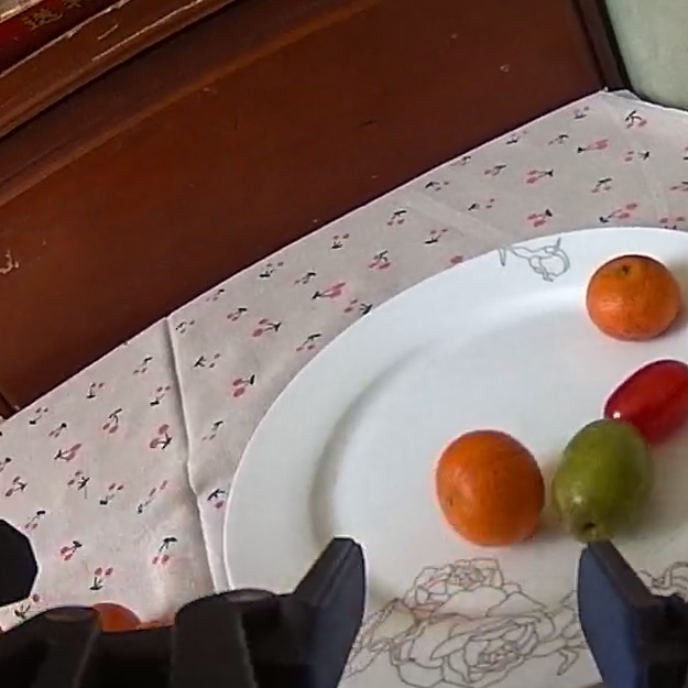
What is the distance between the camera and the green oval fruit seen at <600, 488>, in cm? 20.6 centimetres
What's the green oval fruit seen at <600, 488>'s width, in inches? 1.2 inches
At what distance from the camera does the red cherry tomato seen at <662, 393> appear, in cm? 23.3 centimetres
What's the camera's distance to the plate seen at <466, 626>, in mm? 207 millimetres
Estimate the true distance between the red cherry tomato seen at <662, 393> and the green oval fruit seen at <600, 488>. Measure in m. 0.042 metres
